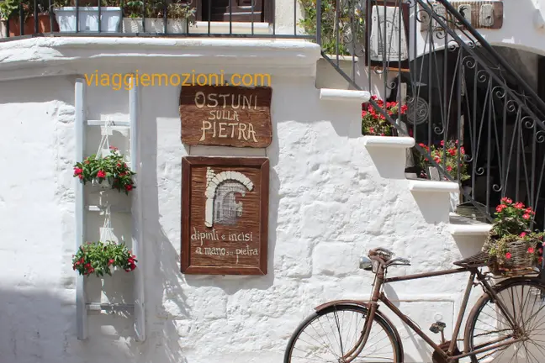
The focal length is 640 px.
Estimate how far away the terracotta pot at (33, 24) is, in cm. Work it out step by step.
Edge pixels: (7, 29), (56, 21)
Real size ≈ 39.5 cm
Size in pixels = √((56 − 7)² + (29 − 21)²) = 50 px
Depth = focal length × real size / size in pixels = 640 × 39.5 / 50 = 505.6 cm
